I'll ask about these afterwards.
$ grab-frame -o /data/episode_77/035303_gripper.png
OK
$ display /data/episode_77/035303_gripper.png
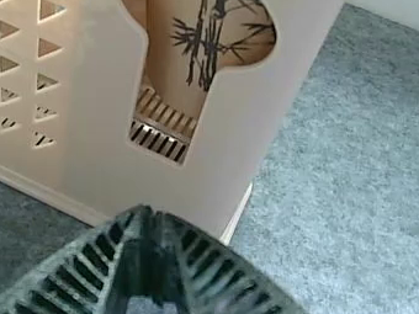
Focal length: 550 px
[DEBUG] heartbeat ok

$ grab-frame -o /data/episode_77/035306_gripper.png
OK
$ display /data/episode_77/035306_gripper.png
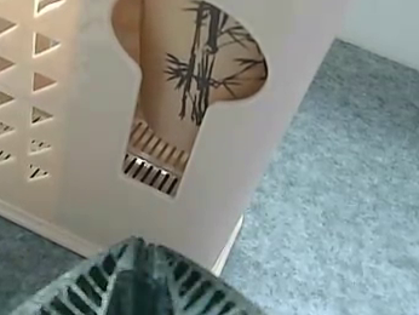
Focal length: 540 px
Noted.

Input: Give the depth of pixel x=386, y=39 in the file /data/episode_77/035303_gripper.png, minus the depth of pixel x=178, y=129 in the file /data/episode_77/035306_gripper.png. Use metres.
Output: 0.230m
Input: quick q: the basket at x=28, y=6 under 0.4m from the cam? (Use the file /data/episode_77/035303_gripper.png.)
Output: yes
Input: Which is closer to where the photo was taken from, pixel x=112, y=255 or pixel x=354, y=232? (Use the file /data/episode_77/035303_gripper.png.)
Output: pixel x=112, y=255
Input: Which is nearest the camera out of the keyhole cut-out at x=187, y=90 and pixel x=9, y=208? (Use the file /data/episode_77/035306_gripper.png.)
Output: the keyhole cut-out at x=187, y=90
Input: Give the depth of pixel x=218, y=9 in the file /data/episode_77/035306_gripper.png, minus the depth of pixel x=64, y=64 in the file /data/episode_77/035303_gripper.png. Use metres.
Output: -0.038m
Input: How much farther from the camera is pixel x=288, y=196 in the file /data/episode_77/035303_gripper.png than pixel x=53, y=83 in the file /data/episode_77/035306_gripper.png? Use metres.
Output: 0.098m
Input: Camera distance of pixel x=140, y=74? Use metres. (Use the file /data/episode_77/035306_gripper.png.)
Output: approximately 0.168m
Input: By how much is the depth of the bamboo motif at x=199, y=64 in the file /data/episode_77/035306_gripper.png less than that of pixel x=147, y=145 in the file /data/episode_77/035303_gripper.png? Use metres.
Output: 0.037m
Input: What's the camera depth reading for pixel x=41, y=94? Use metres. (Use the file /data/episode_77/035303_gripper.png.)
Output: approximately 0.199m
